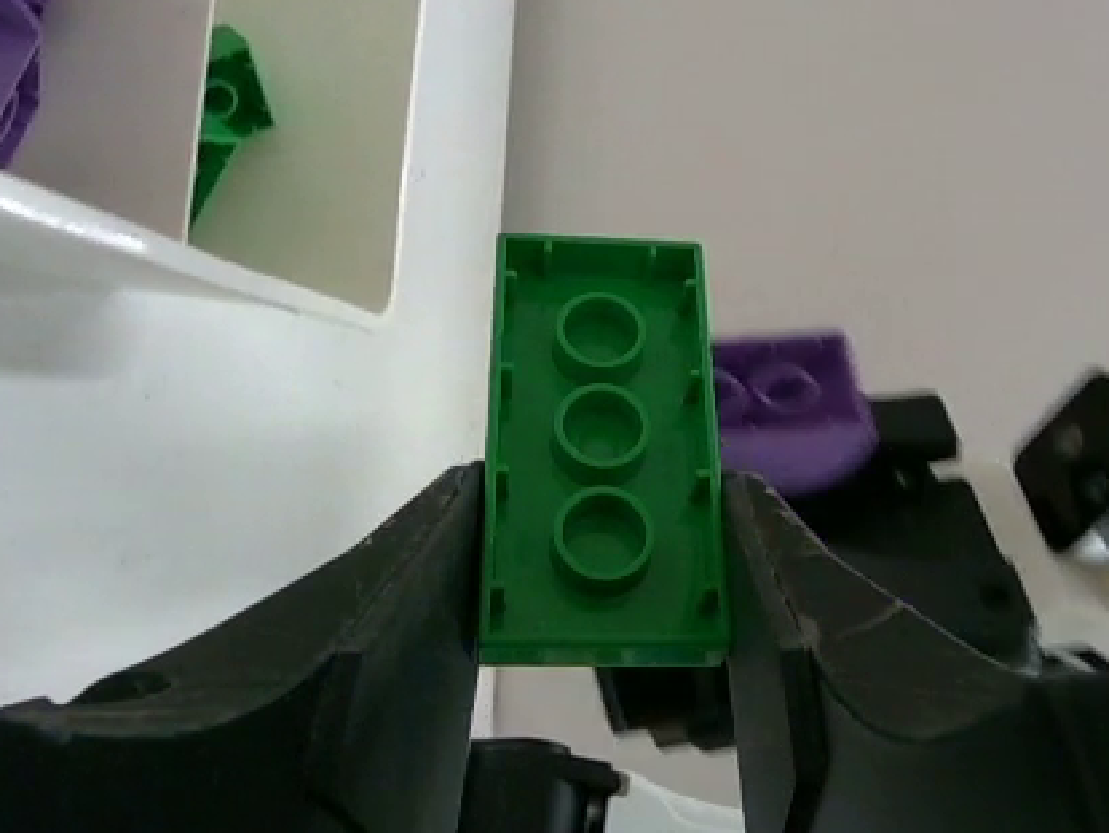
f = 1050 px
Query: To set a block down between the green lego at pixel (606, 470) and the purple lego at pixel (796, 421) in the image, which side of the purple lego at pixel (796, 421) should it go on, left or right?
A) right
B) left
Result: B
Query: Is the claim 'the green lego at pixel (606, 470) is nearer the camera than the purple lego at pixel (796, 421)' true?
A) no
B) yes
Result: B
Query: If the purple lego at pixel (796, 421) gets towed away from the middle of the image, which side goes last, left or right?
A) right
B) left
Result: B
